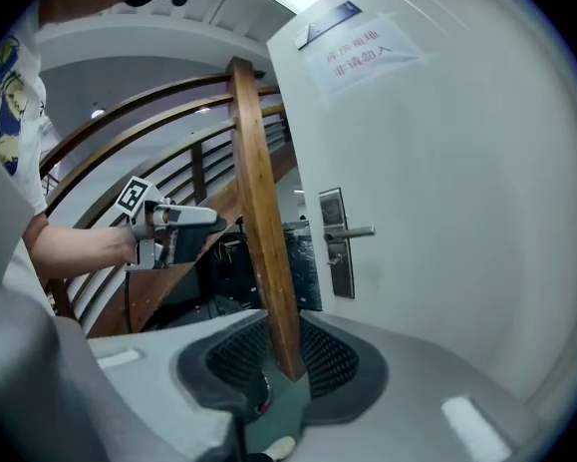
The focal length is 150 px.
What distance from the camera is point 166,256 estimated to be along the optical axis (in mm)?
209

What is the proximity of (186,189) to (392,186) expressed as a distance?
6.749ft

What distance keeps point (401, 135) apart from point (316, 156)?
23.8cm

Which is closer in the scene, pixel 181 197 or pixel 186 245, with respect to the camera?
pixel 186 245

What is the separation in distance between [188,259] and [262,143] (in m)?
0.75

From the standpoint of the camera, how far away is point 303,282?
113.8 cm

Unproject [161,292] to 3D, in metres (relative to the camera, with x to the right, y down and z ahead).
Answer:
(-0.542, 0.264, 0.495)

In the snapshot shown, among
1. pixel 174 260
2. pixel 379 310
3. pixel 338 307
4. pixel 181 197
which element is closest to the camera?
pixel 174 260

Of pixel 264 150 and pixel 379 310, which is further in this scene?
pixel 264 150

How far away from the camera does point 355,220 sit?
0.38 meters

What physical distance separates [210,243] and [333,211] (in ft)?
1.88

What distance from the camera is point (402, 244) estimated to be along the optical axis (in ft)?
1.01

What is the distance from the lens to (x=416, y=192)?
0.890 ft

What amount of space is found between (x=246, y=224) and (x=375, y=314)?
670 mm

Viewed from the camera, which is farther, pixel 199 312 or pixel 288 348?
pixel 288 348

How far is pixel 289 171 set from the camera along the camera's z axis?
42.69 inches

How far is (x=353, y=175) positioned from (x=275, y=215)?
46.5 cm

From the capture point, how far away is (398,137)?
0.27 metres

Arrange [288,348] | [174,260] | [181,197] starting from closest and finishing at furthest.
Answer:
[174,260] < [288,348] < [181,197]

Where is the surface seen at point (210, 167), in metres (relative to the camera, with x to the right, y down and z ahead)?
(-1.090, -0.911, 1.890)

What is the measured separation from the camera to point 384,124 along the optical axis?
0.939 feet

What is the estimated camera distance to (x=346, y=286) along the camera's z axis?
42.0 centimetres

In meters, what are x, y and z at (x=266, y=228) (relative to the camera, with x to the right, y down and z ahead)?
(-0.106, -0.015, 0.721)
